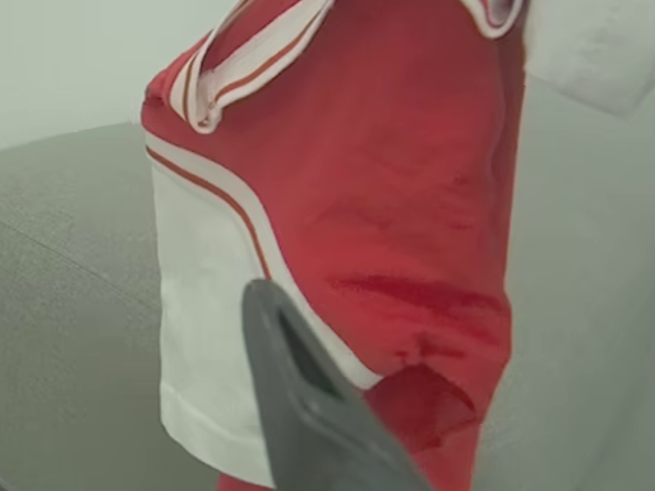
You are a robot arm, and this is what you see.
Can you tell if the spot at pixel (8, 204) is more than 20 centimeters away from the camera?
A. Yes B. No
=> A.
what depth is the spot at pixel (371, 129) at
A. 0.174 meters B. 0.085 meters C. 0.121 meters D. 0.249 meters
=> D.
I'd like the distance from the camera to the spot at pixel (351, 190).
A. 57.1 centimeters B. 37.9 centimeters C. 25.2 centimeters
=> C.
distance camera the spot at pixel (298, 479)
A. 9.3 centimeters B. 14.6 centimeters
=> A.
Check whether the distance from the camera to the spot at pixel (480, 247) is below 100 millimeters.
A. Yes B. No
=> B.
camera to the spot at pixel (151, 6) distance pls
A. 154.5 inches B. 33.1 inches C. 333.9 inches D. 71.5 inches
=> B.
